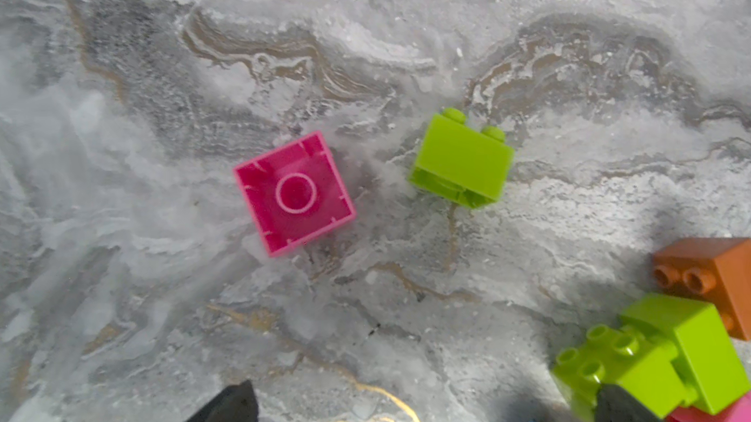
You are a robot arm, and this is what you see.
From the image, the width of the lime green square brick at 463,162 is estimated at 3 centimeters.
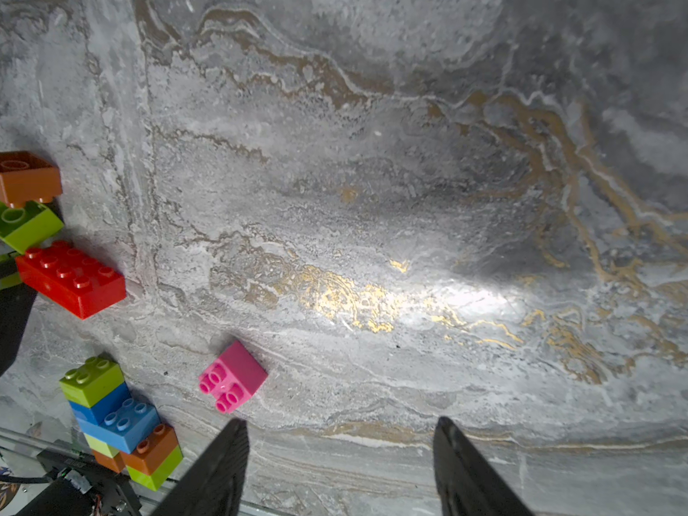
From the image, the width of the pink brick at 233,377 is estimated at 4 centimeters.
